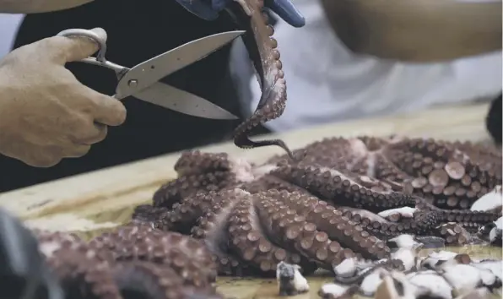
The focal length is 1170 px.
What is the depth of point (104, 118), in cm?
114.3
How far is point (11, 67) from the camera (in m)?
1.10
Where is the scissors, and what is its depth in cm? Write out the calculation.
Location: (160, 69)
Edges: (57, 35), (236, 116)
Apparent span = sqrt((236 - 57)**2 + (116 - 35)**2) = 196 px
Physical span ~ 20.2 cm
Depth = focal length * physical span / apparent span = 1170 * 20.2 / 196 = 120.6 cm
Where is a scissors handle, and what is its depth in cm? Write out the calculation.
Location: (89, 35)
Edges: (67, 29), (105, 51)
Apparent span = sqrt((105 - 67)**2 + (51 - 29)**2) = 44 px
Physical span ~ 4.4 cm
Depth = focal length * physical span / apparent span = 1170 * 4.4 / 44 = 117.0 cm
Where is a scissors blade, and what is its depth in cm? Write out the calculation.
Location: (171, 62)
Edges: (116, 89), (242, 30)
Apparent span = sqrt((242 - 116)**2 + (89 - 30)**2) = 139 px
Physical span ~ 14.2 cm
Depth = focal length * physical span / apparent span = 1170 * 14.2 / 139 = 119.5 cm
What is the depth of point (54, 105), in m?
1.11
